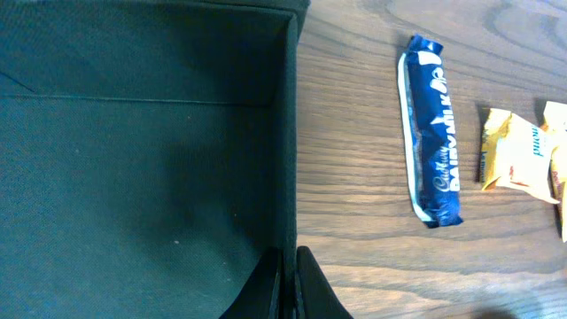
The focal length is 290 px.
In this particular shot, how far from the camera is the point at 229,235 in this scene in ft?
0.465

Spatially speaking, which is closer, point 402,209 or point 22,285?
point 22,285

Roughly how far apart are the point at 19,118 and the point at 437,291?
0.922 feet

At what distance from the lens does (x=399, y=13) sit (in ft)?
0.828

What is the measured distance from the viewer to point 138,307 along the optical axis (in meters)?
0.135

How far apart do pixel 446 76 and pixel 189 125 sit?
23.3cm

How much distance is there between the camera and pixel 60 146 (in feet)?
0.435

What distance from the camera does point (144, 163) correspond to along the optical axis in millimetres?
138

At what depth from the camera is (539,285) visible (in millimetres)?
254

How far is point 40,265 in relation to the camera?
129mm

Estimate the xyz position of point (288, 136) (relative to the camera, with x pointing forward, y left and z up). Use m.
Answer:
(0.081, -0.001, 0.006)

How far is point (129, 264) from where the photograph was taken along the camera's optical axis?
0.441ft

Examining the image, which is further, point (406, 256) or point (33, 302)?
point (406, 256)

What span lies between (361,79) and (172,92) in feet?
0.494

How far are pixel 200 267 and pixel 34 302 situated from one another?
0.074m

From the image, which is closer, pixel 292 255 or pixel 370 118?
pixel 292 255

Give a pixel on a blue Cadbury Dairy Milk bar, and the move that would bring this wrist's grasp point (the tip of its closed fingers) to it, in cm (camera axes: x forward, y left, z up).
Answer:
(429, 133), offset (12.6, -11.1, 5.4)

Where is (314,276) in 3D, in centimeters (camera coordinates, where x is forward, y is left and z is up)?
(7.0, -0.7, -2.9)
